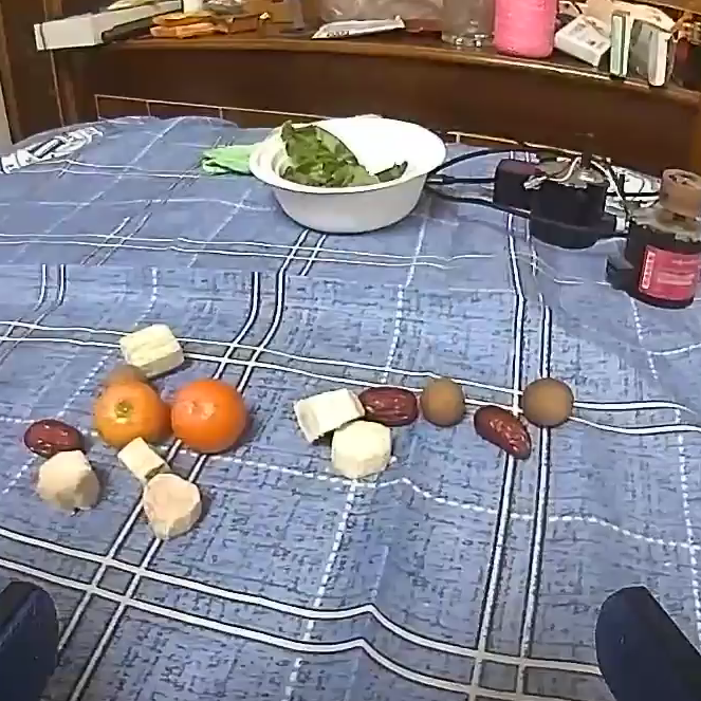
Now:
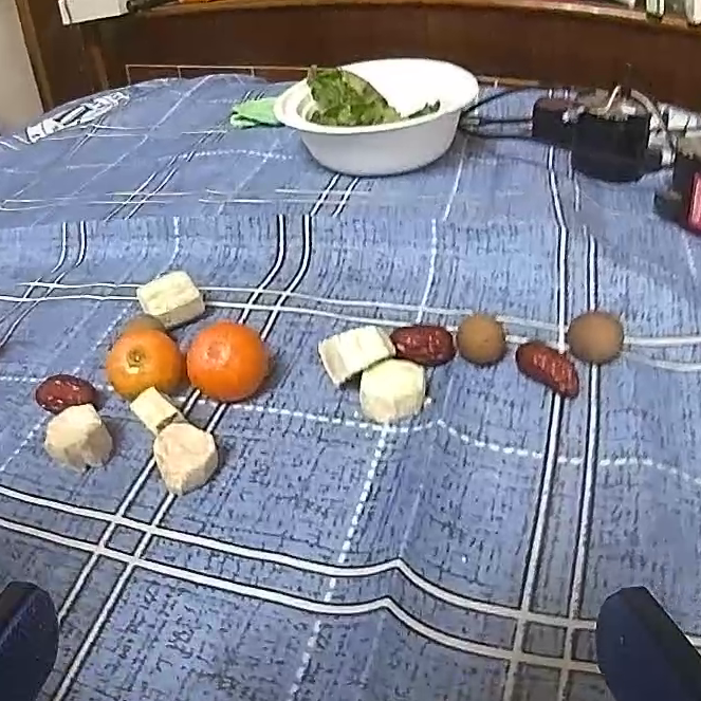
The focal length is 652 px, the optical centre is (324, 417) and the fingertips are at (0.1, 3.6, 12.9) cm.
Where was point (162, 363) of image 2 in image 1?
[147, 414]
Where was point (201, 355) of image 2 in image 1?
[185, 410]
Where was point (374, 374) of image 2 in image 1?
[345, 433]
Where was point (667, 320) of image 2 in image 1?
[613, 387]
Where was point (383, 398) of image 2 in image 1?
[353, 455]
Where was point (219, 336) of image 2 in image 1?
[202, 393]
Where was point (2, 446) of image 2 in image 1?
out of view
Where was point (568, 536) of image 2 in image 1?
[519, 586]
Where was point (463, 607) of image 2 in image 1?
[427, 647]
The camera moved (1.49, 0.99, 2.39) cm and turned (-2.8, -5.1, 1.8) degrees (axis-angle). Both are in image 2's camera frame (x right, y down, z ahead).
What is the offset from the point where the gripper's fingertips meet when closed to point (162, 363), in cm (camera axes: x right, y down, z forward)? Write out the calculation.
Same point in image 1: (147, 414)
Lens distortion: small
Without the rotation = (147, 414) rotated by (2.8, 5.1, -1.8) degrees = (207, 387)
Parallax in x = 207 - 162 = 45 px
Pixels from centre = 207 - 324 = -117 px
Depth = (focal length * move right - pixels from centre * move ahead) / parallax = (652 * 1.49 - (-117) * 2.39) / 45 = (971.48 - (-279.63)) / 45 = 1251.11 / 45 = 27.8 cm
Right of the camera ≈ -7.1 cm
Down from the camera ≈ -2.4 cm
Offset = (right, down, depth) - fingertips = (-7.1, -2.4, 27.8) - (0.1, 3.6, 12.9) = (-7.2, -6.0, 14.9) cm
Between the fingers? no
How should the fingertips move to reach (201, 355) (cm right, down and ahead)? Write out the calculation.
Same point in image 1: (185, 410)
Lens distortion: small
Without the rotation = (185, 410) rotated by (2.8, 5.1, -1.8) degrees = (244, 382)
Parallax in x = 244 - 201 = 43 px
Pixels from centre = 244 - 324 = -80 px
Depth = (focal length * move right - pixels from centre * move ahead) / parallax = (652 * 1.49 - (-80) * 2.39) / 43 = (971.48 - (-191.2)) / 43 = 1162.68 / 43 = 27.0 cm
Right of the camera = (x - centre x) * depth / focal length = (201 - 324) * 27.0 / 652 = -5.1 cm
Down from the camera = (y - centre y) * depth / focal length = (355 - 417) * 27.0 / 652 = -2.6 cm
Offset = (right, down, depth) - fingertips = (-5.1, -2.6, 27.0) - (0.1, 3.6, 12.9) = (-5.2, -6.2, 14.1) cm
Between the fingers? no
